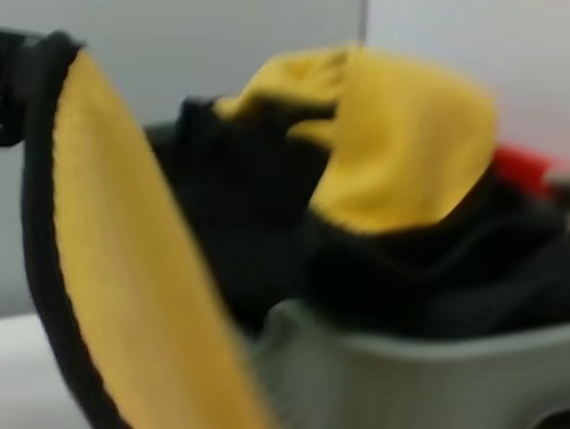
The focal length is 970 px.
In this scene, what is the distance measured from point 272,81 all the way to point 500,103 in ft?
0.625

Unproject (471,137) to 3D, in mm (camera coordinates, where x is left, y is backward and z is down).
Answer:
(-100, -532, -42)

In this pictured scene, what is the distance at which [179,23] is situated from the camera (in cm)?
77.2

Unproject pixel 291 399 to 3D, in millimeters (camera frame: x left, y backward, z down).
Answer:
(-3, -441, 83)

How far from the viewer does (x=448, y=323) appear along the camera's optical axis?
40.4 cm

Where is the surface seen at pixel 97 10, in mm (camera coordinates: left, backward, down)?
(146, -743, -158)

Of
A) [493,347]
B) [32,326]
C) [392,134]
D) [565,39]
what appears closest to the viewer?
[493,347]

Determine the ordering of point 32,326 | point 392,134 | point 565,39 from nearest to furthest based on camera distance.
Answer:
point 392,134 → point 565,39 → point 32,326

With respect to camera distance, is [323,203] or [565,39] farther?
[565,39]

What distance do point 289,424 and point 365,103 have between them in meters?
0.171

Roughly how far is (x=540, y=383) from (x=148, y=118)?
1.522 ft

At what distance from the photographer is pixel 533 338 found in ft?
1.313

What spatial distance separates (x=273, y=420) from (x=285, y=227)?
10.8 cm

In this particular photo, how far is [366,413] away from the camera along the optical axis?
0.403 meters

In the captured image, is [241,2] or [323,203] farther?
[241,2]

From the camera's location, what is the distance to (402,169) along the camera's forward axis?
0.501 meters

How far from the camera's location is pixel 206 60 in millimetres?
793

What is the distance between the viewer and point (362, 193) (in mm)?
499

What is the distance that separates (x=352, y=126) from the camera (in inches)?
20.27

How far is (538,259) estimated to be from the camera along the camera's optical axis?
1.455ft

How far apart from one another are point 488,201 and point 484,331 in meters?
0.148

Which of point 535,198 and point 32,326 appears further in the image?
point 32,326

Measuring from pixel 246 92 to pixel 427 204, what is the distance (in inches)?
6.09
